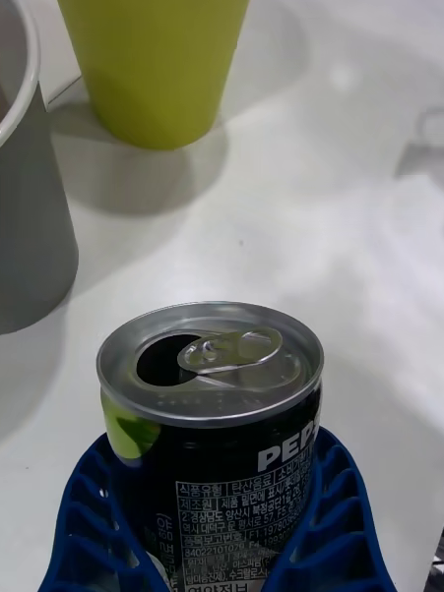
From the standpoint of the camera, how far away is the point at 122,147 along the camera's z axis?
1.502 ft

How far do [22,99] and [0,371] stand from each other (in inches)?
10.25

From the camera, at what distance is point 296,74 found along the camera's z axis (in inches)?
21.26

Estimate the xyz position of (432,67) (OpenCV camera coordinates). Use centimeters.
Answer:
(31.7, -34.5, 58.4)

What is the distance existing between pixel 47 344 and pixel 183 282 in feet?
0.479

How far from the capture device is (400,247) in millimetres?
462

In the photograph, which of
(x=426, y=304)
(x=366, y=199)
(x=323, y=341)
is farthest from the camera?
(x=366, y=199)

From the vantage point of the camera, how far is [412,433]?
1.268 ft

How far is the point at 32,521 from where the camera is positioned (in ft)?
1.031

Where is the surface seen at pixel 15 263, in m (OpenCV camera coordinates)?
(-0.141, -0.023, 0.262)

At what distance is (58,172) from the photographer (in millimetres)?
284

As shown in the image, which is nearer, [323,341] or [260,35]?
[323,341]

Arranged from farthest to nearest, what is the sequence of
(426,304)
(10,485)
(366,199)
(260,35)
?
1. (260,35)
2. (366,199)
3. (426,304)
4. (10,485)

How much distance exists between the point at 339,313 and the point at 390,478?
170 mm

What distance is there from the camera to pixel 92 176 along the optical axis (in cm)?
43.8

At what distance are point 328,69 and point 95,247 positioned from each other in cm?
41.8

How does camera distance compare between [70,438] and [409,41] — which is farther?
[409,41]

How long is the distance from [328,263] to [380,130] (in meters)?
0.225

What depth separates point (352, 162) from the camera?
0.498m

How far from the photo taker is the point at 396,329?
424mm

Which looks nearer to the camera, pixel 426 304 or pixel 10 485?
pixel 10 485

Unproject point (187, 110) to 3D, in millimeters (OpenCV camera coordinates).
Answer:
(-37, -197, 413)
